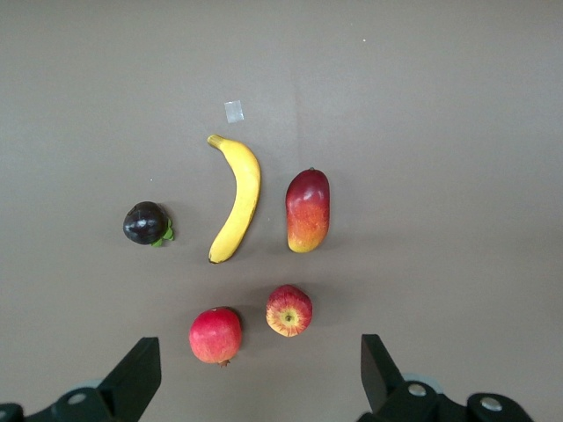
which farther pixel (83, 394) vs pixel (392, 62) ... pixel (392, 62)
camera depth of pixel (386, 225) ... 21 inches
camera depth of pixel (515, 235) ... 20 inches
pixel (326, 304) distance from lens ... 21 inches
